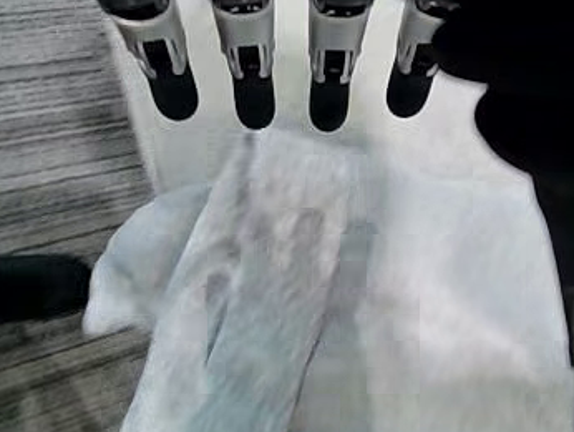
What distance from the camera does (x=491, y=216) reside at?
232 mm

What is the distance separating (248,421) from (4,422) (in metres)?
0.441

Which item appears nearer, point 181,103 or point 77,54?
point 181,103

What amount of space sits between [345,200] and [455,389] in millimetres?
95

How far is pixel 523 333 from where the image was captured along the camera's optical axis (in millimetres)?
221

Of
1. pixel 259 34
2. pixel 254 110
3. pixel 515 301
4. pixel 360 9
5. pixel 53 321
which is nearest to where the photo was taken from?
pixel 360 9

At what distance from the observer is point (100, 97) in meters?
0.595

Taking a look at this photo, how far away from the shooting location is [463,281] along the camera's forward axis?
220 mm

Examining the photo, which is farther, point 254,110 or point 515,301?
point 515,301

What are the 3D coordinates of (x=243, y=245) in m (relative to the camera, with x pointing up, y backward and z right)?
(-0.013, -0.225, -0.019)

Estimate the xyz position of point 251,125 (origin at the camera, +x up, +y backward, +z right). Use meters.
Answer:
(0.034, -0.202, -0.013)

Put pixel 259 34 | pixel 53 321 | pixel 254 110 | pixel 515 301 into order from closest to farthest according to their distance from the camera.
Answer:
pixel 259 34 < pixel 254 110 < pixel 515 301 < pixel 53 321

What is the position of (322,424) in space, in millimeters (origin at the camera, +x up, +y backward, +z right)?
(-91, -222, 16)

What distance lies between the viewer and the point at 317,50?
0.151m

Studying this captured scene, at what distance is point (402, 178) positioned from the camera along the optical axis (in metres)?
0.226

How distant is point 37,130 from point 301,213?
458 millimetres

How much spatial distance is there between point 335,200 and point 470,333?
82mm

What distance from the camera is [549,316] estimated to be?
227mm

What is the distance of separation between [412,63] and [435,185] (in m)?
0.110

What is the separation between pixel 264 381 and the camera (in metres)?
0.223

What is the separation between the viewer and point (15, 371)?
0.554 m

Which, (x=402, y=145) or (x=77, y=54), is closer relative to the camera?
(x=402, y=145)

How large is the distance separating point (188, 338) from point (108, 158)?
1.307 feet
